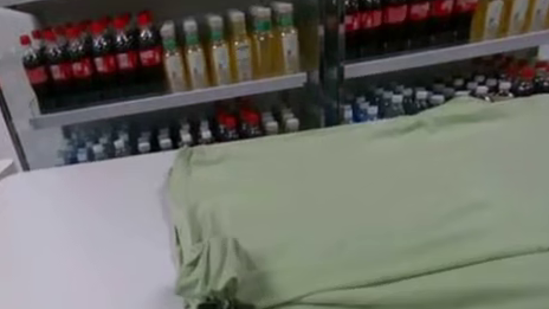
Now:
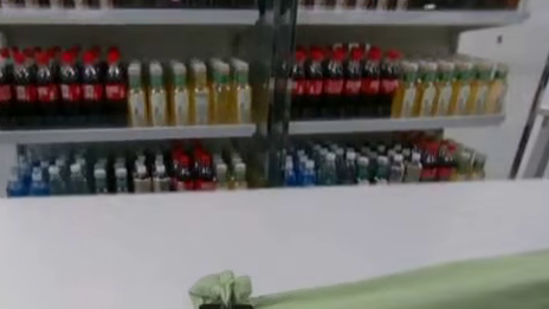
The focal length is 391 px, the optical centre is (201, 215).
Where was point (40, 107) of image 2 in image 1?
[76, 84]
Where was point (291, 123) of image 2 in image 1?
[347, 66]
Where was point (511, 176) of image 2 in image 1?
out of view
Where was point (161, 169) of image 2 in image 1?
[207, 135]
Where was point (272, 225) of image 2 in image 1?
[333, 166]
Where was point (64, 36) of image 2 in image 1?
[94, 8]
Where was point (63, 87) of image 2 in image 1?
[96, 59]
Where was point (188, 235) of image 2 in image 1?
[228, 187]
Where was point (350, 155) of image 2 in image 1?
[421, 95]
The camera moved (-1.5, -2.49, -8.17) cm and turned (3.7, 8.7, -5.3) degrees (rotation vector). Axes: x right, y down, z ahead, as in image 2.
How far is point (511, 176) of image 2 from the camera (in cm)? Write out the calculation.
Same point in image 1: out of view, so can't triangulate
Depth ≈ 146.8 cm
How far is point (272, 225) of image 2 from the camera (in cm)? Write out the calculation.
Same point in image 1: (333, 166)
Lens distortion: small
With the camera's turn undone = (333, 166) rotated by (-3.7, -8.7, 5.3) degrees = (272, 202)
Shift in y = 202 - 225 = -23 px
Pixels from centre = 202 - 215 = -13 px
Depth = (focal length × move down - pixels from centre × move ahead) / shift = (391 × (-2.49) - (-13) × (-8.17)) / (-23) = (-973.59 - 106.21) / (-23) = -1079.8 / (-23) = 46.9 cm
